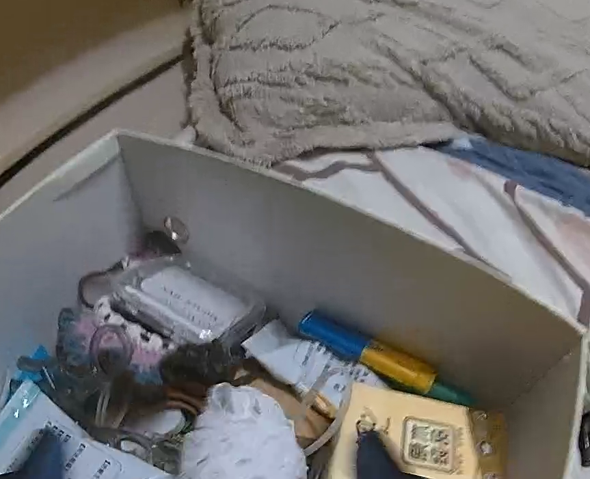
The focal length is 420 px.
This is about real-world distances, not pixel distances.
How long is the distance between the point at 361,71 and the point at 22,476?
1.328 feet

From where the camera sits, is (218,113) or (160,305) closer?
(160,305)

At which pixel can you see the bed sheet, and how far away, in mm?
(515, 234), 329 mm

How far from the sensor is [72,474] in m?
0.13

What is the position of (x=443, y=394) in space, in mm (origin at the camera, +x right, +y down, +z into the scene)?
(79, 75, 199)

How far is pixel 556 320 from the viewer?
0.15m

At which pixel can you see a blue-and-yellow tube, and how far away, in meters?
[372,350], 0.210 meters

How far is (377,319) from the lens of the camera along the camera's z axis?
21.1cm

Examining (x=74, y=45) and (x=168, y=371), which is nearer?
(x=168, y=371)

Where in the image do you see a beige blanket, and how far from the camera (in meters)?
(400, 50), 0.400 meters

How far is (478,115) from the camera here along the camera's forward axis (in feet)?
1.41

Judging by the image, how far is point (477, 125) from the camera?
436 mm

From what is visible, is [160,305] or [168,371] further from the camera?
[160,305]

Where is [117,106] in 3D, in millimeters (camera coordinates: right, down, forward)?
(-225, -187, 513)

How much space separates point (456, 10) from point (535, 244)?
0.995 ft

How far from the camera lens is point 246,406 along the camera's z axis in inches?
5.64

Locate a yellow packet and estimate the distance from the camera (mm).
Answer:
(420, 446), 140 mm

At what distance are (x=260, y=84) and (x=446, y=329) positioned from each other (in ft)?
0.94

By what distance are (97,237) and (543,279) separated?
0.33 meters

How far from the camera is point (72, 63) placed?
0.62 m

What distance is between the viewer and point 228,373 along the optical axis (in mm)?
182
